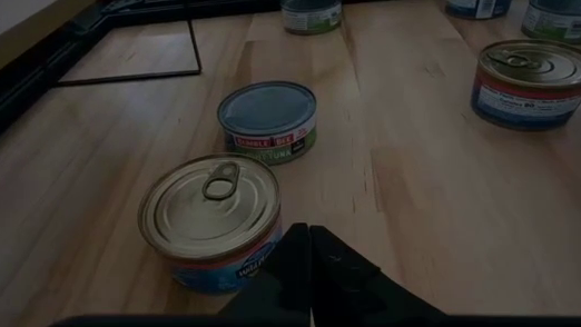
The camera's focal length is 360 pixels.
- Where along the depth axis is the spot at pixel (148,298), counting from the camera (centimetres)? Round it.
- 22cm
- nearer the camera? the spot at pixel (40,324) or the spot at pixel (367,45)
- the spot at pixel (40,324)
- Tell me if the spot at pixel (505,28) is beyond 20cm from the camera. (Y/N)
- Y
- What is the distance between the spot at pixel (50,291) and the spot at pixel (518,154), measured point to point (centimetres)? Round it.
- 35cm
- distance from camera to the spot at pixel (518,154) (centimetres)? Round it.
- 28cm
